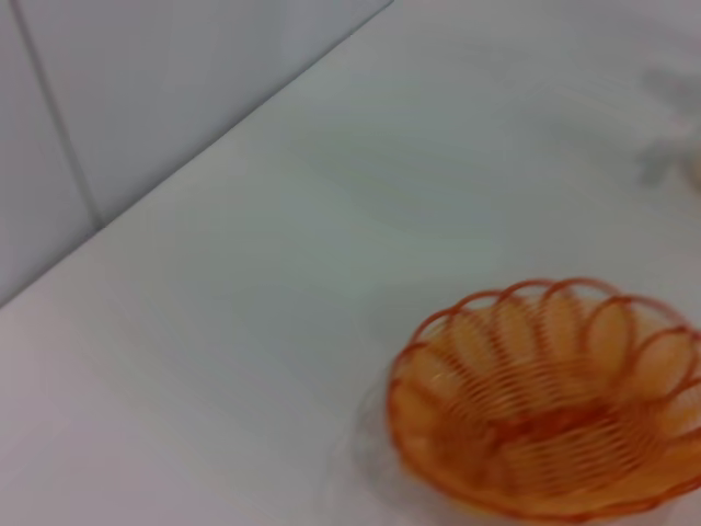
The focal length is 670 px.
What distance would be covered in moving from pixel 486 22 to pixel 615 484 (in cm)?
48.9

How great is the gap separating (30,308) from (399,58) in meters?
0.390

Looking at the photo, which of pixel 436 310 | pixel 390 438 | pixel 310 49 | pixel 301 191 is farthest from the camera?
pixel 310 49

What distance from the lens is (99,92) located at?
416mm

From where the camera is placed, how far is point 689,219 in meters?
0.493

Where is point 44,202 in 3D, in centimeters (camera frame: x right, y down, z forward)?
(-18.5, -3.9, 41.7)

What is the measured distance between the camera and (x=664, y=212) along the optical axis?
0.497m

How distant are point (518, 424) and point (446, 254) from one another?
135mm

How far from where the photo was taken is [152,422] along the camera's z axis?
36.9cm

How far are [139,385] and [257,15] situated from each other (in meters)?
0.297

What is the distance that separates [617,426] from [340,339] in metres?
0.162

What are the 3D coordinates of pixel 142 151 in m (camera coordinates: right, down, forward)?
(-0.141, -0.080, 0.473)

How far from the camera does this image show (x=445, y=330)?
377 millimetres

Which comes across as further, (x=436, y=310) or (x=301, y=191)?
(x=301, y=191)

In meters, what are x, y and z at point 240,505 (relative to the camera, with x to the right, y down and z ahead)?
(-0.052, 0.122, 0.340)

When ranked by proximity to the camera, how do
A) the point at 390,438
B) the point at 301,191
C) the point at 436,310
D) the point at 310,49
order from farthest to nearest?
the point at 310,49 → the point at 301,191 → the point at 436,310 → the point at 390,438

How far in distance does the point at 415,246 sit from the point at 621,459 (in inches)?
7.37

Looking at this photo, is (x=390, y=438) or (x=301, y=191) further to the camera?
(x=301, y=191)

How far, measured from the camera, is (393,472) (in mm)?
355

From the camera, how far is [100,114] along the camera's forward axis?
425 millimetres

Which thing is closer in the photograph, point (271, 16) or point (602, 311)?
point (602, 311)

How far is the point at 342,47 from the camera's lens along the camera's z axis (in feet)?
2.079

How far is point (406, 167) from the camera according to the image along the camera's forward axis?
0.520 m
